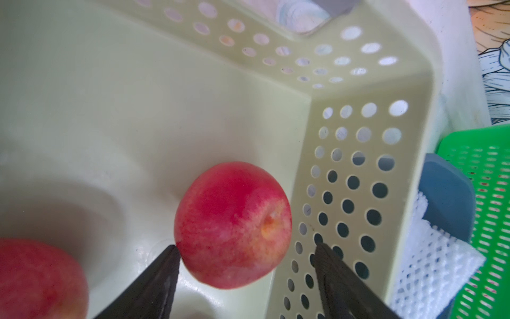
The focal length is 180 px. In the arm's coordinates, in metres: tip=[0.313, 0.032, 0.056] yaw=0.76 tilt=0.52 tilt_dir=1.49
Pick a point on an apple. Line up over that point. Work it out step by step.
Apple: at (233, 225)
Spot straight below the gripper: (249, 255)
Error right in the picture ≈ -0.011 m
Error up in the picture ≈ 0.022 m
Picture right, in the arm's axes = (cos(yaw), sin(yaw)) = (cos(0.76), sin(0.76)) = (0.725, 0.689)
Picture up, in the arm's axes = (-sin(yaw), cos(yaw)) = (-0.689, 0.725)
Move = error right × picture right + error up × picture up = -0.011 × (0.725, 0.689) + 0.022 × (-0.689, 0.725) = (-0.023, 0.008) m
New position = tip + move = (0.313, 0.032) + (-0.023, 0.008) = (0.290, 0.040) m
Distance to move = √((-0.023)² + 0.008²) = 0.024 m
Lined up before the move (within 0.02 m)? 0.024 ≥ 0.02, so no
